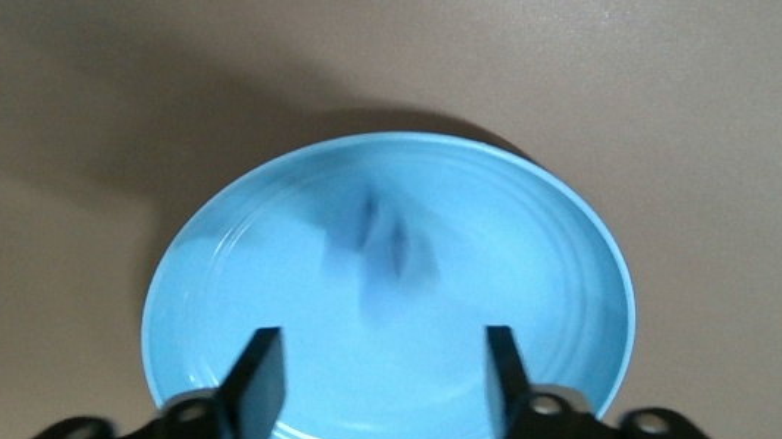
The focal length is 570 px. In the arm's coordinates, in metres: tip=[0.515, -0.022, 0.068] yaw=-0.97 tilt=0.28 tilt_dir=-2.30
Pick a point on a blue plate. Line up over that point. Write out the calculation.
Blue plate: at (380, 247)
Spot straight below the gripper: (380, 235)
Error right in the picture ≈ 0.000 m
Error up in the picture ≈ -0.006 m
Picture right, in the arm's axes = (cos(yaw), sin(yaw)) = (cos(-0.97), sin(-0.97)) = (0.565, -0.825)
Picture up, in the arm's axes = (-sin(yaw), cos(yaw)) = (0.825, 0.565)
Move = error right × picture right + error up × picture up = 0.000 × (0.565, -0.825) + (-0.006) × (0.825, 0.565) = (-0.005, -0.003) m
Goal = tip + move = (0.515, -0.022) + (-0.005, -0.003) = (0.510, -0.025) m
Distance to move = √((-0.005)² + (-0.003)²) = 0.006 m
Lined up already (within 0.02 m)? 0.006 < 0.02, so yes
